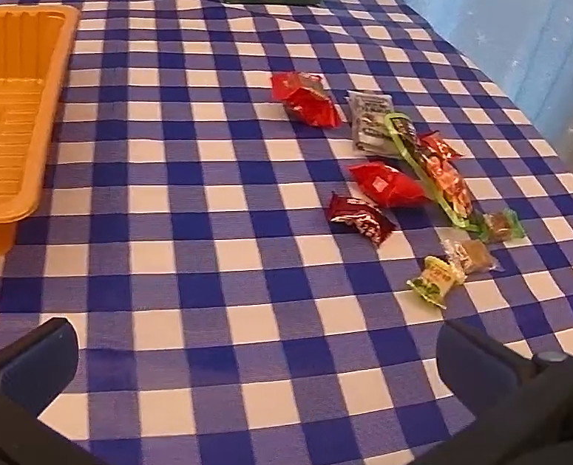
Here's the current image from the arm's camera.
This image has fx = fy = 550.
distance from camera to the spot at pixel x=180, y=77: 502 millimetres
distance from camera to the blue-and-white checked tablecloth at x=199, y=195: 399 millimetres
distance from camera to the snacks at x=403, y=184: 401 millimetres
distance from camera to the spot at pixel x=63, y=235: 348 millimetres
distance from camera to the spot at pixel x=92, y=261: 339 millimetres
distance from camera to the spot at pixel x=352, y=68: 566 millimetres
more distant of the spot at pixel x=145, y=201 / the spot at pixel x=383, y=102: the spot at pixel x=383, y=102
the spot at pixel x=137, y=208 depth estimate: 377 millimetres
